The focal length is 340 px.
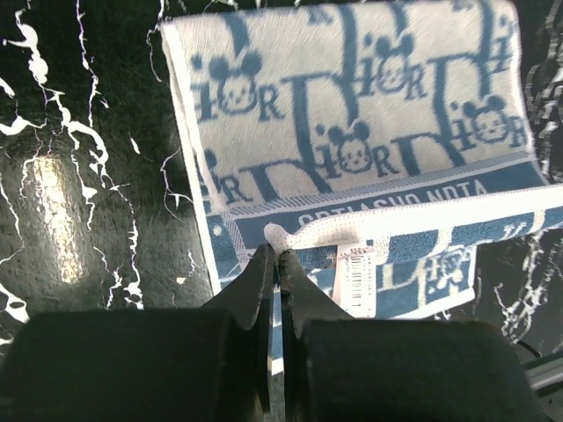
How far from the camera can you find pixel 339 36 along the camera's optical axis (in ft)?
0.74

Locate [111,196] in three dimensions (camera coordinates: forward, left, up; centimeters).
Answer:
(21.2, 10.6, 1.1)

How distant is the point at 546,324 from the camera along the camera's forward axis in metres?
0.42

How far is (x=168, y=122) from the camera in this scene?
21.3 cm

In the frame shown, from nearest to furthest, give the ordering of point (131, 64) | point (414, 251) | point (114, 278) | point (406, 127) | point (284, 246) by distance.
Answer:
point (284, 246) < point (414, 251) < point (131, 64) < point (114, 278) < point (406, 127)

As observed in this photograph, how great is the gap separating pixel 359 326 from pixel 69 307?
24.1 cm

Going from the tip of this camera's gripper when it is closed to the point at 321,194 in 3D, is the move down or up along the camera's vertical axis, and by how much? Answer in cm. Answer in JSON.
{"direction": "up", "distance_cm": 3.2}

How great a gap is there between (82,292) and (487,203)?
0.24 metres

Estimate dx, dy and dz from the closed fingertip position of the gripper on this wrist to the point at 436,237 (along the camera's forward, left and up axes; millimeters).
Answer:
(24, -80, 7)

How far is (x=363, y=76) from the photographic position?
0.779ft

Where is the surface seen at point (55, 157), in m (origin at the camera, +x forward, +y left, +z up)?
(0.196, 0.131, 0.033)

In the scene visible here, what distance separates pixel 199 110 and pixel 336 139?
95 mm

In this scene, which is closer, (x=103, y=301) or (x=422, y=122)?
(x=103, y=301)

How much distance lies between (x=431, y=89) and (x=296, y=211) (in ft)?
0.50

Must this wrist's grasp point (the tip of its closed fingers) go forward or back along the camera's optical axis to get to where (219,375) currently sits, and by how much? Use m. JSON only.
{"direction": "back", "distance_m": 0.115}

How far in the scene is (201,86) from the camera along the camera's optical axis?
0.679 ft

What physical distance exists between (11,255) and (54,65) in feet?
0.37

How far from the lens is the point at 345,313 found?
7.9 centimetres

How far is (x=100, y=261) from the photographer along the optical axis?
0.718ft

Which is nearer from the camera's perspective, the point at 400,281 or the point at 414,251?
the point at 414,251

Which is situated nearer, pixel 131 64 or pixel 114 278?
pixel 131 64

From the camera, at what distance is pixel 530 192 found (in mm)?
181

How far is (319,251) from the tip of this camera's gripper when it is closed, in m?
0.02

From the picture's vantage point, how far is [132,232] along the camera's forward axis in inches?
8.71

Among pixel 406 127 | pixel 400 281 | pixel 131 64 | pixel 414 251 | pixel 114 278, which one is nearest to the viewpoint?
pixel 414 251

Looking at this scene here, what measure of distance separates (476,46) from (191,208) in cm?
24.3

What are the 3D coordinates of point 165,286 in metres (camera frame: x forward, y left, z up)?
(0.238, 0.081, -0.050)
